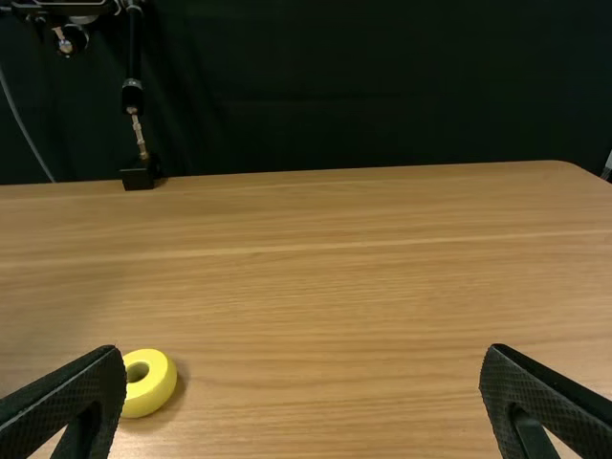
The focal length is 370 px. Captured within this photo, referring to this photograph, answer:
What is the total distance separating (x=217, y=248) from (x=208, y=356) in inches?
6.17

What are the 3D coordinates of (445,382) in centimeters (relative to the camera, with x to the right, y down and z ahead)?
(10.4, 10.9, 26.5)

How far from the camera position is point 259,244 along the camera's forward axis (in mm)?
431

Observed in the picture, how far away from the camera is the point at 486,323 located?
1.024ft

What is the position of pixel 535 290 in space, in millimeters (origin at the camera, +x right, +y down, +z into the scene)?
(221, 55, 344)

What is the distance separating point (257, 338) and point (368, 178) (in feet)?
1.16

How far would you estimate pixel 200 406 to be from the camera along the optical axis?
255 mm

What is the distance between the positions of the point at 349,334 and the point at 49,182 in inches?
27.85

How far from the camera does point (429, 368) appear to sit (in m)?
0.28

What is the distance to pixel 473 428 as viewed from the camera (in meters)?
0.23

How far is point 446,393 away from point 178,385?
7.54 inches

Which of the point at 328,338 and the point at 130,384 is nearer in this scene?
the point at 130,384

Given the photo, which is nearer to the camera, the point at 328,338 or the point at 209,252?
the point at 328,338

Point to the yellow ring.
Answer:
[148,382]

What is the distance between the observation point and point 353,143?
0.71 m

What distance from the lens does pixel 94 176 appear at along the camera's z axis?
2.369ft

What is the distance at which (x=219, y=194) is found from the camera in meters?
0.55

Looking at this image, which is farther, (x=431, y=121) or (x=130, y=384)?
(x=431, y=121)
